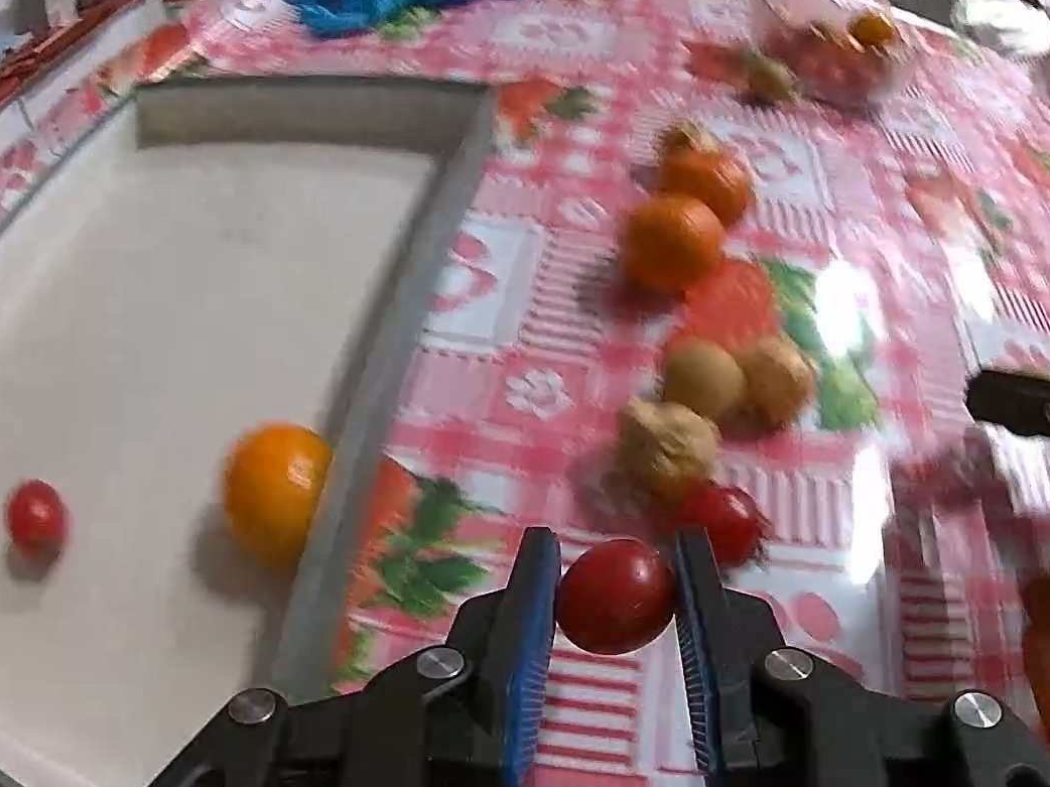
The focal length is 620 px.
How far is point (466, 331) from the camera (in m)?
0.205
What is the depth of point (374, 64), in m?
0.317
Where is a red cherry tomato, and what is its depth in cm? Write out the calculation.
Position in the image: (619, 595)
Edges: (576, 561), (653, 638)
Apparent span = sqrt((653 - 576)^2 + (638 - 561)^2) = 109 px
Physical span ≈ 2.1 cm
Depth = focal length * physical span / apparent span = 620 * 2.1 / 109 = 11.9 cm
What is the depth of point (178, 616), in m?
0.129
